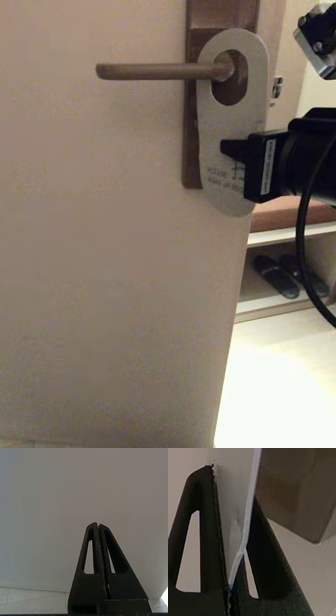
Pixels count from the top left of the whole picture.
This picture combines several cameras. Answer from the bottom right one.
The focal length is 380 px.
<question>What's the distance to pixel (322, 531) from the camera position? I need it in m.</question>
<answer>0.211</answer>
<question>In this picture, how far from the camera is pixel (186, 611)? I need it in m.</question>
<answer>0.081</answer>
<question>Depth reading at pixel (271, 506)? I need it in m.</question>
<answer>0.215</answer>
